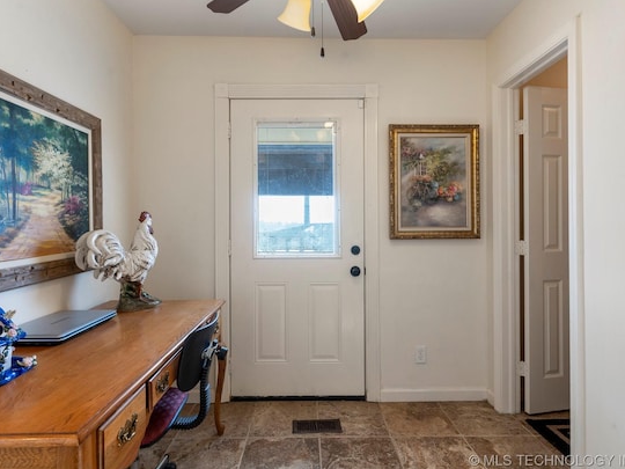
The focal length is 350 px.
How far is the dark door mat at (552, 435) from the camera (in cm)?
200.4
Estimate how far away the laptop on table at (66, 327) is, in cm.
135.7
